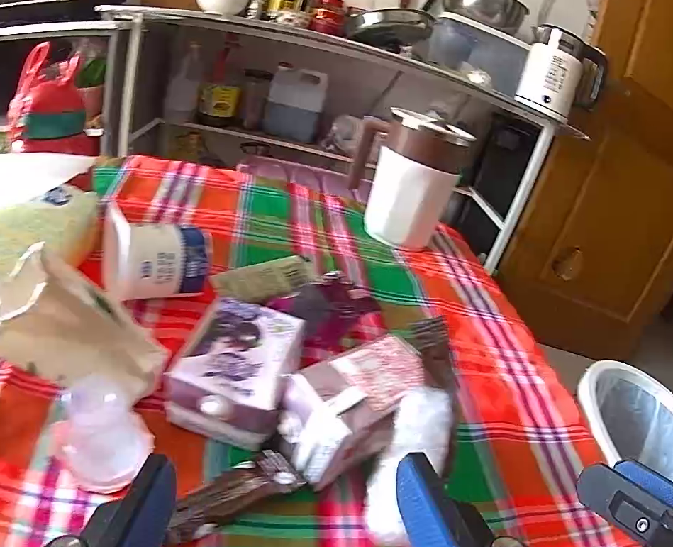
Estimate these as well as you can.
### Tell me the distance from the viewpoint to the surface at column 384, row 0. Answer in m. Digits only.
1.169

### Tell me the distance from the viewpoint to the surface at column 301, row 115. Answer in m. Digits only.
1.185

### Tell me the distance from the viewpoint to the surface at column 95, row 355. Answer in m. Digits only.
0.182

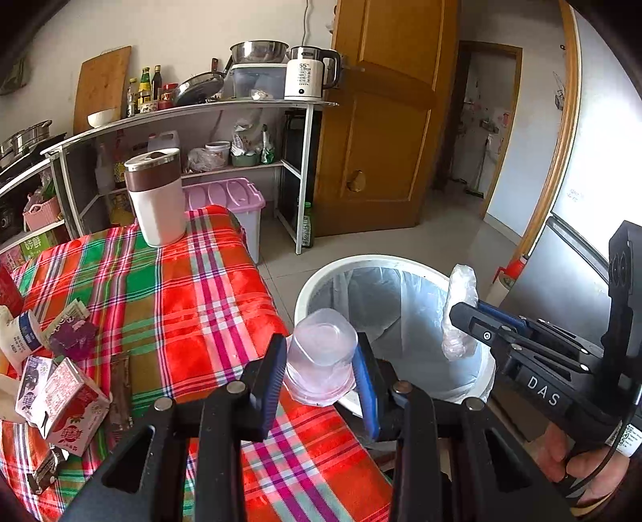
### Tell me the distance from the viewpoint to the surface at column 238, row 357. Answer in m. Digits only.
0.203

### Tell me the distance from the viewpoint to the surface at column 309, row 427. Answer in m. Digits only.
0.163

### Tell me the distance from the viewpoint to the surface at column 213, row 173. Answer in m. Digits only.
1.001

